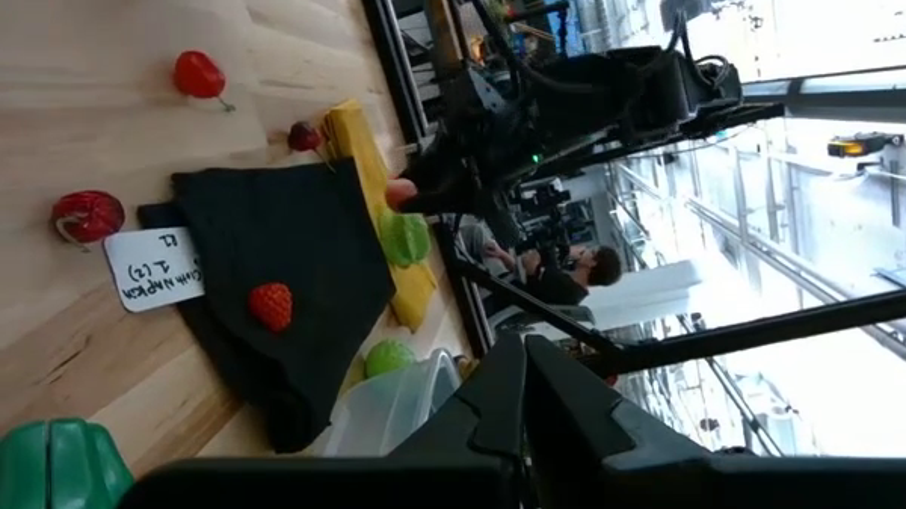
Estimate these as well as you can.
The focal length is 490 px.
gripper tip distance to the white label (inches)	7.9
